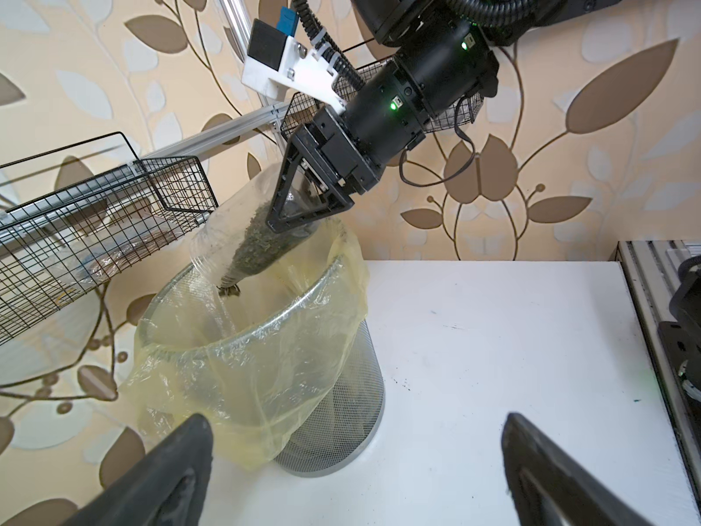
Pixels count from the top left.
- Measure how far the lined bin near (347, 424) is from the gripper's fingertips. I need it in centimeters. Roughly is fine. Answer in JSON.
- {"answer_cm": 34}
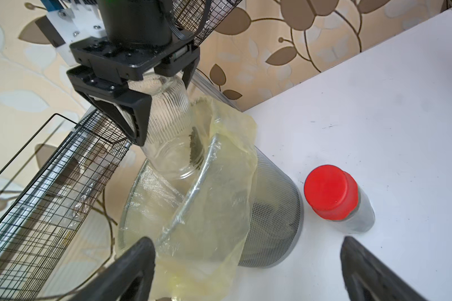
- Measure how far the red-lidded jar near (333, 193) is from the gripper's fingertips. I need it in centimeters. Roughly is fine. Answer in JSON.
- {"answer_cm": 20}
